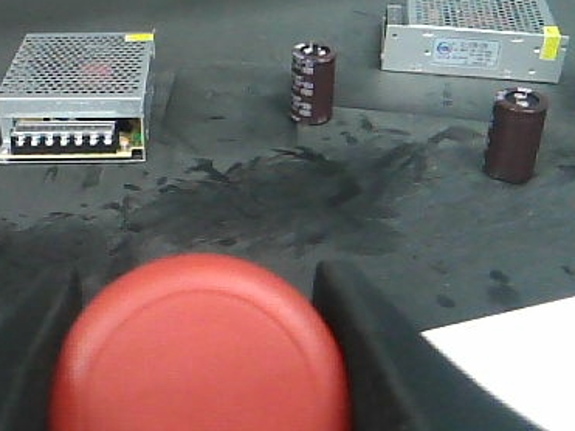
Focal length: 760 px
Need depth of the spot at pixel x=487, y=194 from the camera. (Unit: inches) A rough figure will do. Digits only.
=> 19
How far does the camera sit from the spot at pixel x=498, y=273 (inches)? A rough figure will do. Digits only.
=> 17
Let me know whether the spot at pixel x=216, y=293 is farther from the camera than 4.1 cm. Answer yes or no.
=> Yes.
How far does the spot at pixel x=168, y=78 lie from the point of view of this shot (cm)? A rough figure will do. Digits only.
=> 59
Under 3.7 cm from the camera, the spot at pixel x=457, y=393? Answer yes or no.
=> No.
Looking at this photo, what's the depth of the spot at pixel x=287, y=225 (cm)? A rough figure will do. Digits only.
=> 44
